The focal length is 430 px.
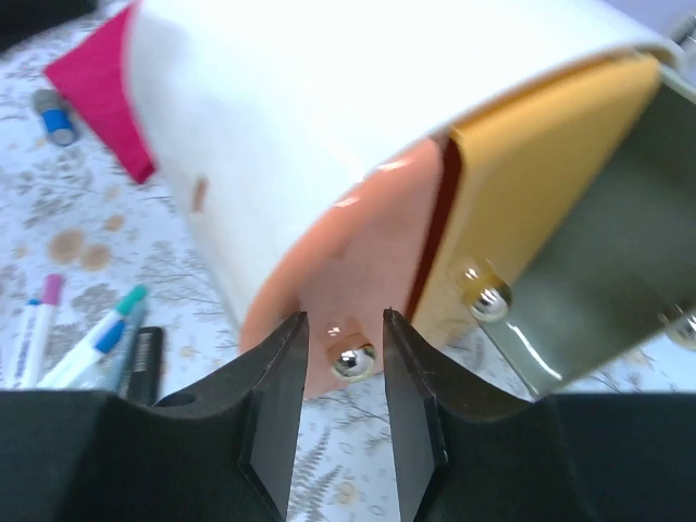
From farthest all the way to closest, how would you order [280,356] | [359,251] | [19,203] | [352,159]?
[19,203] → [359,251] → [352,159] → [280,356]

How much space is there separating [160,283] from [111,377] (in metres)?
0.090

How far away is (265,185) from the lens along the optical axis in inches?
5.42

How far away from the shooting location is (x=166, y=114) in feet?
0.609

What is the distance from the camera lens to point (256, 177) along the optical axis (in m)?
0.141

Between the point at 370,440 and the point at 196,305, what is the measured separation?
188mm

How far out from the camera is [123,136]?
447 millimetres

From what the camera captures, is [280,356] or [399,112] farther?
[399,112]

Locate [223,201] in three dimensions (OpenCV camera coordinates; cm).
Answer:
(-4.6, -2.3, 15.6)

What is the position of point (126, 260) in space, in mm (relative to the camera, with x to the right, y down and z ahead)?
(-213, -5, 407)

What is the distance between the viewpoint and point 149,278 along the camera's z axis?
39.4cm

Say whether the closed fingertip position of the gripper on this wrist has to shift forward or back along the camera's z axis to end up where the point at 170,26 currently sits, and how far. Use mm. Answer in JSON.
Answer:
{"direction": "forward", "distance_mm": 30}

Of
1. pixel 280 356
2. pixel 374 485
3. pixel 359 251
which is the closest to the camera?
pixel 280 356

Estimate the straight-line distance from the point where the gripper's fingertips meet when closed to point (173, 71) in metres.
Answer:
0.127

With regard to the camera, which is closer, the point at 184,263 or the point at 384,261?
the point at 384,261

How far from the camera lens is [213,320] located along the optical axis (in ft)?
1.205

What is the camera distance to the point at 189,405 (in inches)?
2.71

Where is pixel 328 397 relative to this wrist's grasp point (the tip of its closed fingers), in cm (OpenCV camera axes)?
(-1.3, 8.1, 17.7)

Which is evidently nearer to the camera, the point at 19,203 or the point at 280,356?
the point at 280,356

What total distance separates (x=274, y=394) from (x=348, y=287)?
76 millimetres

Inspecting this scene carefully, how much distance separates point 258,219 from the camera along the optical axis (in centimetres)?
14.0

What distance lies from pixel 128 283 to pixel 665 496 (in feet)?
1.419

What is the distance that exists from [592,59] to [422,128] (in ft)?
0.202

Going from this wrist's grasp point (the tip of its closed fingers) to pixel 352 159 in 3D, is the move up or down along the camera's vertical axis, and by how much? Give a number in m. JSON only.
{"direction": "up", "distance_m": 0.050}

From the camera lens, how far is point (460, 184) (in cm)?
13.2

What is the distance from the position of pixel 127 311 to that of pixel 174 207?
11.0 centimetres

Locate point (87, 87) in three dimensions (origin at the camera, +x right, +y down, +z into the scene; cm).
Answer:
(-30.0, -20.5, 48.5)
